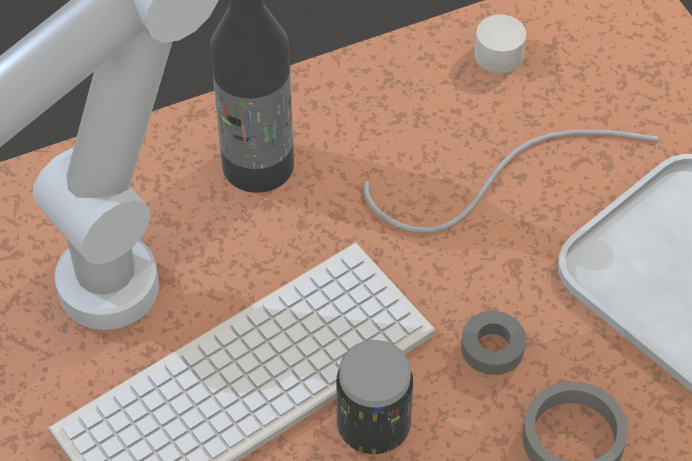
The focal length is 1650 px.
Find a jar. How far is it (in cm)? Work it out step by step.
Pixel: (374, 397)
Endpoints: (336, 396), (411, 396)
Span in the image = 411 - 336 = 75 px
Real span: about 6.7 cm
Depth = focal length * real span / span in the image = 1650 * 6.7 / 75 = 147.4 cm
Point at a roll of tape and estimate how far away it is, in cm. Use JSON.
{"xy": [578, 397], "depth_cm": 155.9}
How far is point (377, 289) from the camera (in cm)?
162.5
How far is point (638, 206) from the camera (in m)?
1.703
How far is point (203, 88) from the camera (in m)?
2.769
